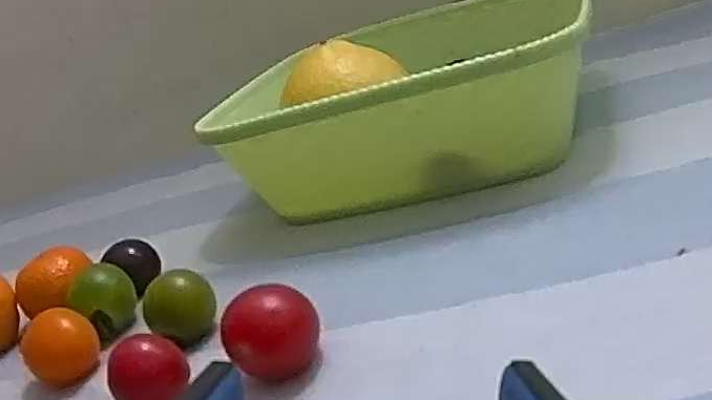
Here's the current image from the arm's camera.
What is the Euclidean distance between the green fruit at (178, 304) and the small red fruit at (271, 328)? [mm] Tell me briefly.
My estimate is 56 millimetres.
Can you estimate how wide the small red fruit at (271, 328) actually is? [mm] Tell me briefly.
Just about 29 millimetres.
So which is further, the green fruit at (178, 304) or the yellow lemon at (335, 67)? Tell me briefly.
I'd go with the yellow lemon.
